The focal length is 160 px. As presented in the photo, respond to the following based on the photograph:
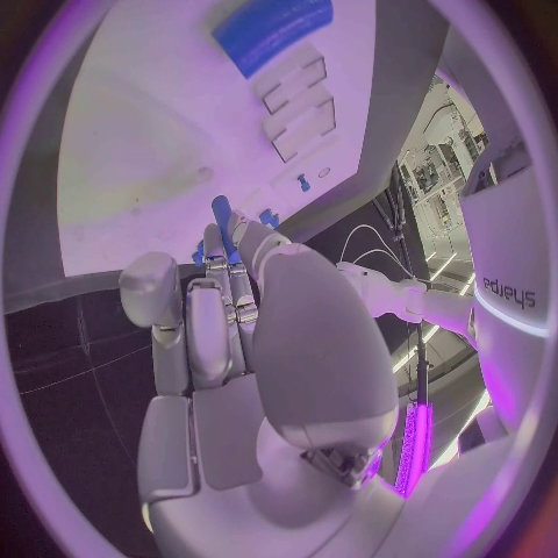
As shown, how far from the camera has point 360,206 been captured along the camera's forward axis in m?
0.600

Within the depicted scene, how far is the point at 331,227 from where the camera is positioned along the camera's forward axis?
0.700 metres

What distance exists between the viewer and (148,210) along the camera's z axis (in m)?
0.133

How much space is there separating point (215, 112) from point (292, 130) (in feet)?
0.227

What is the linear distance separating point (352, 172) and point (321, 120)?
21.9 centimetres

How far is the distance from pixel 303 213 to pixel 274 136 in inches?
11.09

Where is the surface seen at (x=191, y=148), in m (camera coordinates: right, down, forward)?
(-0.071, -0.090, 0.106)

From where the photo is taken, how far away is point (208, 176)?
0.474 feet

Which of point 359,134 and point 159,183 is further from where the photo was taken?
point 359,134

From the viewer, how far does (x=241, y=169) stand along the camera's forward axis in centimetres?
16.0

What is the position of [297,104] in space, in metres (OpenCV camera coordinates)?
(0.020, -0.117, 0.099)

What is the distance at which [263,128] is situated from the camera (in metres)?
0.122

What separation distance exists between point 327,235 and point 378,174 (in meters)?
0.368

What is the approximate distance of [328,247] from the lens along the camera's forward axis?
28.16 inches

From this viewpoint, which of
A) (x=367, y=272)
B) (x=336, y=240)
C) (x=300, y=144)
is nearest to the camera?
(x=300, y=144)

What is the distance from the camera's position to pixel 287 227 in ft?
1.378

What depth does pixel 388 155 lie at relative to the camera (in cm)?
26.6

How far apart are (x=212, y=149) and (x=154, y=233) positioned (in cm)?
12.2

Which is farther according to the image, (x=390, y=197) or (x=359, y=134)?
(x=390, y=197)

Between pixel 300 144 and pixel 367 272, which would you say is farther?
pixel 367 272

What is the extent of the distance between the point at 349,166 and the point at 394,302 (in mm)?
334

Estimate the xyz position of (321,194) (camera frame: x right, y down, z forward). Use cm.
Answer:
(10.9, -15.2, 32.6)

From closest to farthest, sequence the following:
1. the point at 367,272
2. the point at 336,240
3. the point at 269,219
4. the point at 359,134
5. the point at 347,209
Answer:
the point at 359,134, the point at 269,219, the point at 367,272, the point at 347,209, the point at 336,240
